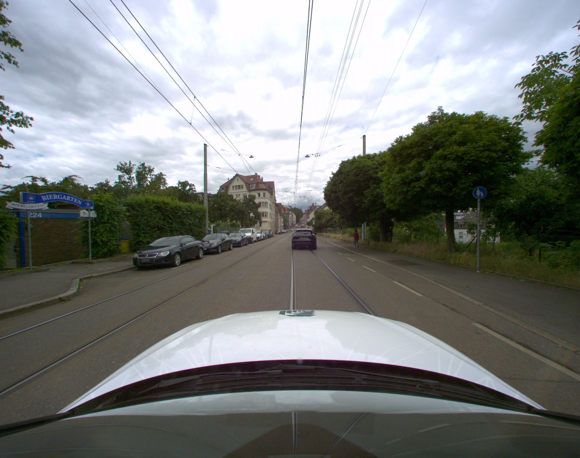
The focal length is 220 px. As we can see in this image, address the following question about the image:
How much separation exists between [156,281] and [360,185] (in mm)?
12405

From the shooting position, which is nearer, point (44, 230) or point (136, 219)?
point (44, 230)

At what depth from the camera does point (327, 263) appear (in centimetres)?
976

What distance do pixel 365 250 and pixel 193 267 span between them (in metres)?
12.0

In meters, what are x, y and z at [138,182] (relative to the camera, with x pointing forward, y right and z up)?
(69.98, -50.20, 14.39)

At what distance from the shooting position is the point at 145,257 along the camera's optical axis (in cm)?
887

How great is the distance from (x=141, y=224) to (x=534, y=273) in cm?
1773

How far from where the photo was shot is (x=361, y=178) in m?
13.7

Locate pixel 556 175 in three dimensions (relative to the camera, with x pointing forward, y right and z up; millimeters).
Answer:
(4408, 5328, 1045)

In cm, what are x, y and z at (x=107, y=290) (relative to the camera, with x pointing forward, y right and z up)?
(589, -506, -167)

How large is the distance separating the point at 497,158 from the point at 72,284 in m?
14.1

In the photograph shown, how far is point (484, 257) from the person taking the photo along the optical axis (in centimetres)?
819

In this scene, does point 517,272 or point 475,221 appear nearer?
point 517,272

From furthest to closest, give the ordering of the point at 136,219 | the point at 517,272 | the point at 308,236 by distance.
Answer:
1. the point at 308,236
2. the point at 136,219
3. the point at 517,272

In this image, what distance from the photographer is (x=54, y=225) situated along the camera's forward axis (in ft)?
36.2

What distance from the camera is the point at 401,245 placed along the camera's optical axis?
14294 mm

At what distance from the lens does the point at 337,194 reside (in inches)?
615

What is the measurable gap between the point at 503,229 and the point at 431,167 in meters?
13.9

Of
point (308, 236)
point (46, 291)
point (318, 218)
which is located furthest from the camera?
point (318, 218)

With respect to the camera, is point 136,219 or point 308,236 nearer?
point 136,219

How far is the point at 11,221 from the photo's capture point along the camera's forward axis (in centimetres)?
741

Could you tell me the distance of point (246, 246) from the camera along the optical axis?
2149 cm

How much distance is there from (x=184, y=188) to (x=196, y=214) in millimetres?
48369
